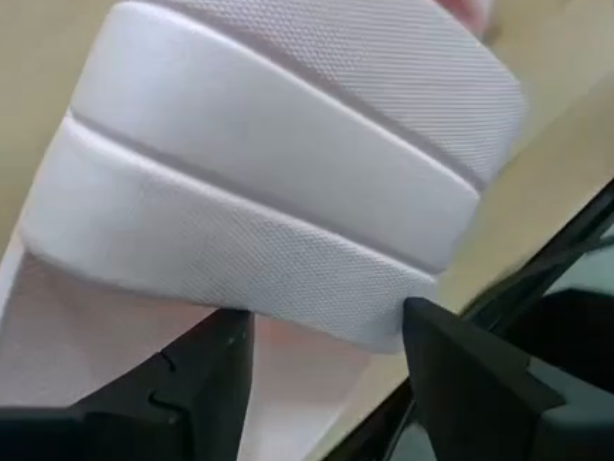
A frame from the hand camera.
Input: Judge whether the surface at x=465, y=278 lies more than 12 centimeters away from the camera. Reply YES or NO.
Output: YES
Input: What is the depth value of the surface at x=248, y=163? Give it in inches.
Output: 3.3 inches
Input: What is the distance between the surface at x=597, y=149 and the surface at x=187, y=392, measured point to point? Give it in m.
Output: 0.291 meters
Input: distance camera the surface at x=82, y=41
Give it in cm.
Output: 15.8 centimeters
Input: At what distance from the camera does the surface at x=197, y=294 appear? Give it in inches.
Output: 3.5 inches
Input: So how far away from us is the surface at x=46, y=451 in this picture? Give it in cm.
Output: 3.3 centimeters
